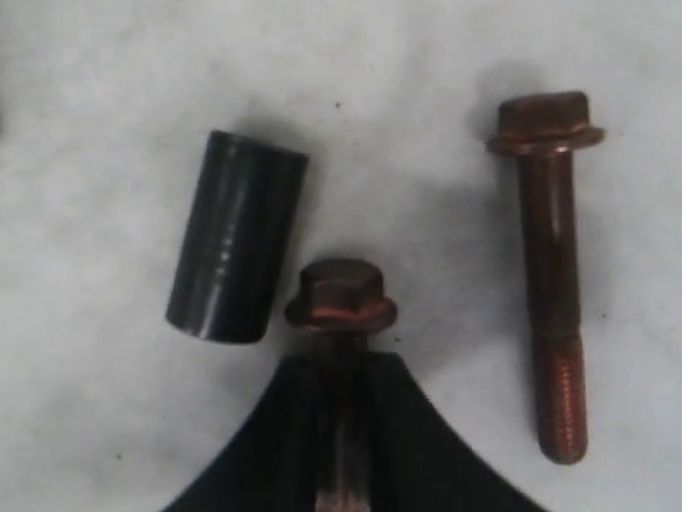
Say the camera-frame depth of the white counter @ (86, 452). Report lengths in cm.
12.0 cm

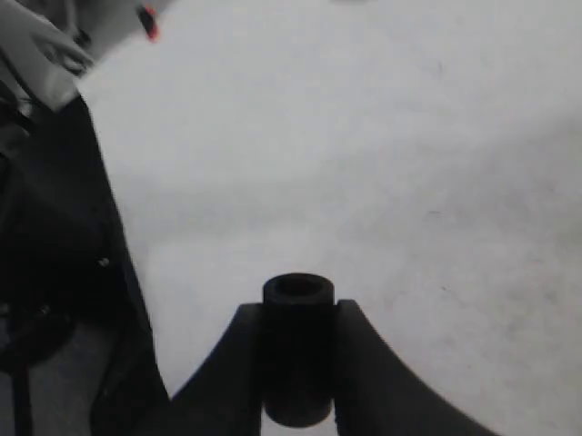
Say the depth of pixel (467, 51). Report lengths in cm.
26.9 cm

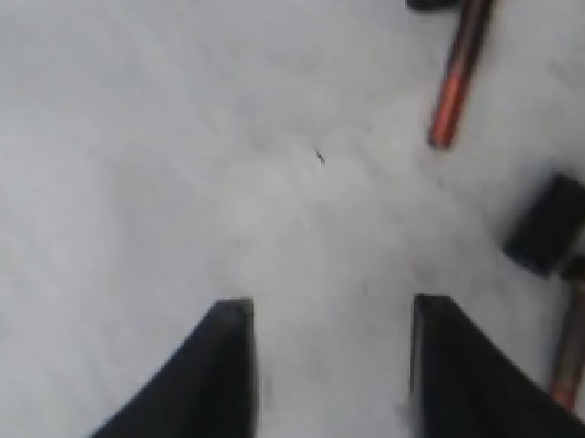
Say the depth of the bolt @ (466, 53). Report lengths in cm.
26.1 cm

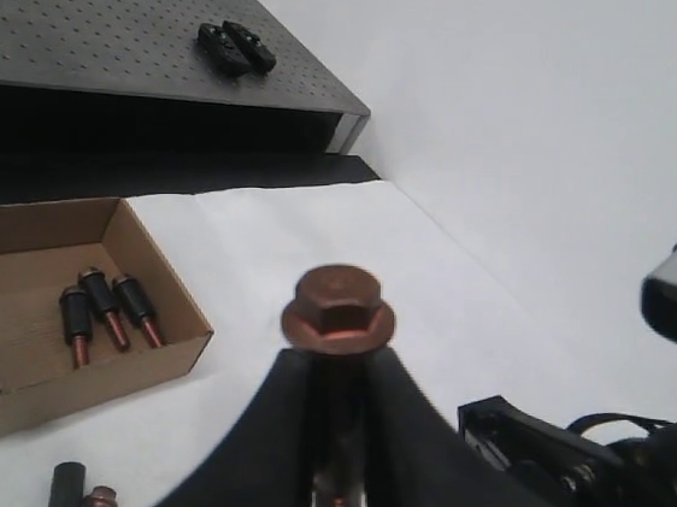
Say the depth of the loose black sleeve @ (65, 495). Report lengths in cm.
33.9 cm

